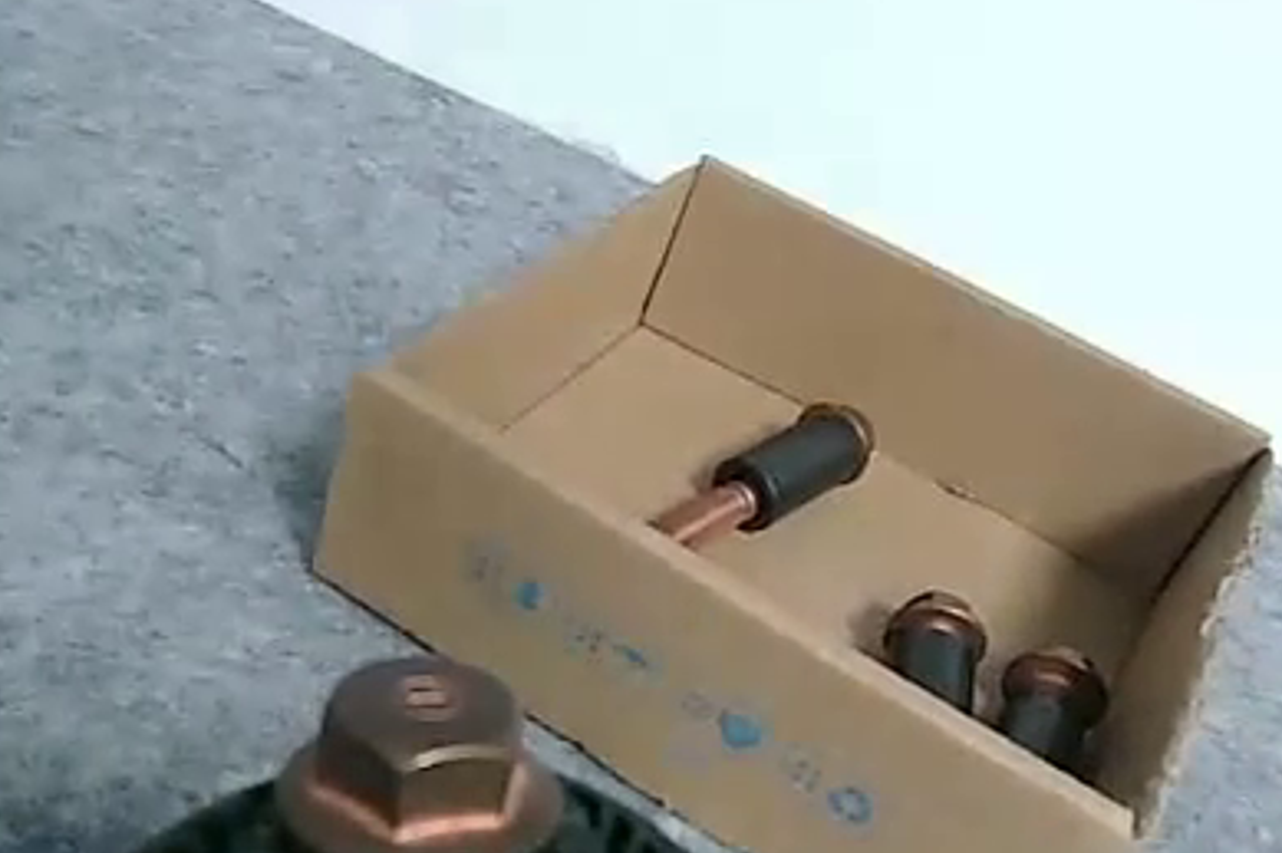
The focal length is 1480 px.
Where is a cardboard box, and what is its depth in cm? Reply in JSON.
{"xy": [1046, 482], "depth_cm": 36.4}
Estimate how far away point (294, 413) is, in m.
0.34
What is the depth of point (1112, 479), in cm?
35.4
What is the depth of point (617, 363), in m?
0.38
